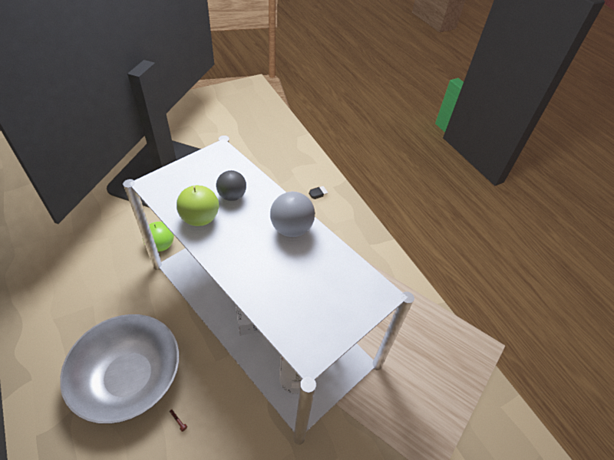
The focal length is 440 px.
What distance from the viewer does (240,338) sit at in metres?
0.794

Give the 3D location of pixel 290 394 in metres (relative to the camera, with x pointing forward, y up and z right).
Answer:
(0.736, -0.275, -0.028)

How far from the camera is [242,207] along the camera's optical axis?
69.3 centimetres

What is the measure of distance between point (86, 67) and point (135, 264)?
1.237 ft

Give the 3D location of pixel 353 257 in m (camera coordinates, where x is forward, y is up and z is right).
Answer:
(0.643, -0.040, 0.068)

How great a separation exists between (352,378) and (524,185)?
1912 mm

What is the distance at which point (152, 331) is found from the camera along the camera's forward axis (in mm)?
773

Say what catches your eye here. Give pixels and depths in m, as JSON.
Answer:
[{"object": "monitor", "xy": [96, 89], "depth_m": 0.768}, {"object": "plug", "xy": [318, 192], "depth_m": 1.034}, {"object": "ball", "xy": [292, 214], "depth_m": 0.612}, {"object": "bowl", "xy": [119, 369], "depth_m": 0.749}]

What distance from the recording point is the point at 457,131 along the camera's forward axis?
236.5cm

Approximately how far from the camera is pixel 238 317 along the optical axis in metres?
0.780

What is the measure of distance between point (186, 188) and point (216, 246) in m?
0.094

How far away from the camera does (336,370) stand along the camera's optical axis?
76.7 centimetres

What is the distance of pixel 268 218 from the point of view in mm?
681

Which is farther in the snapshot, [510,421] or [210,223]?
[510,421]

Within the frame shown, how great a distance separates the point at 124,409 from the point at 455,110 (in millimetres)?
2158

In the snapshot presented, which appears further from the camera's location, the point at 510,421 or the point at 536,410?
the point at 536,410

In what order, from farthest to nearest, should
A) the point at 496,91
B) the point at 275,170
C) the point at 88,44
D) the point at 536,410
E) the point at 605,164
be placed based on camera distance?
the point at 605,164, the point at 496,91, the point at 536,410, the point at 275,170, the point at 88,44

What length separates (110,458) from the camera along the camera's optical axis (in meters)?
0.665
